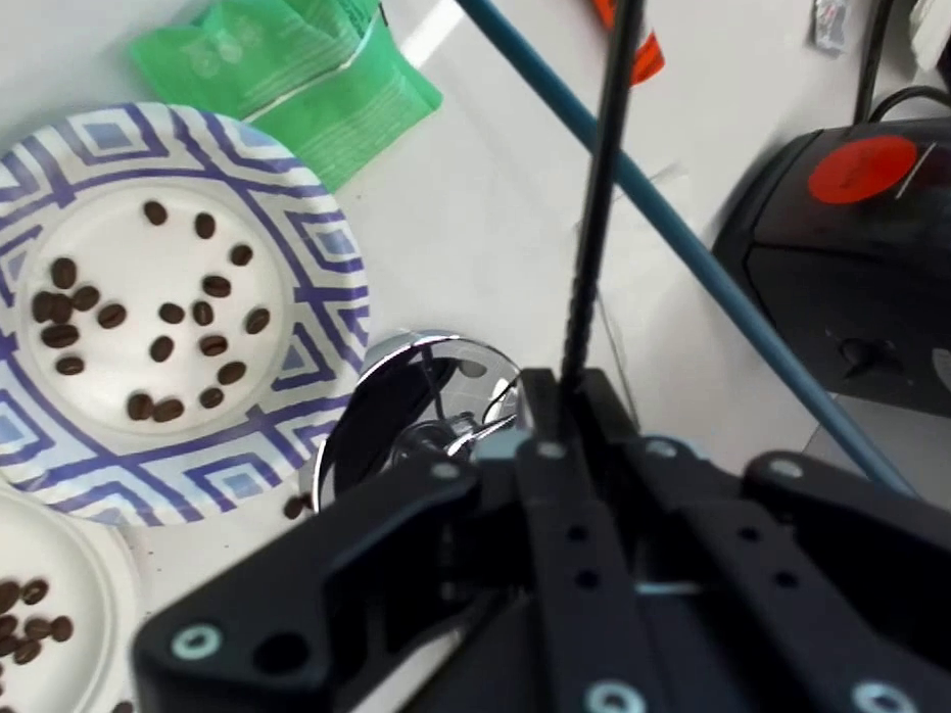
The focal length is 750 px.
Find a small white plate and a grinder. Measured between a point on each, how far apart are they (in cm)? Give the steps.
Small white plate: pixel (69, 555), depth: about 29.0 cm
Grinder: pixel (937, 293), depth: about 34.8 cm
Difference across the image: about 39.0 cm
Depth difference = 34.8 - 29.0 = 5.8 cm
Distance = sqrt(difference across the image^2 + depth difference^2) = sqrt(39.0^2 + 5.8^2) = 39.4 cm
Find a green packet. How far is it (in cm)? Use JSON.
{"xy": [293, 79], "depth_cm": 28.7}
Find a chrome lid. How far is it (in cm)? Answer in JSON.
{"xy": [387, 417], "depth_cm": 34.3}
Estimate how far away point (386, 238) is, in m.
0.339
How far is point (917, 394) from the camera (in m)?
0.414
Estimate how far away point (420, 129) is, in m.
0.337
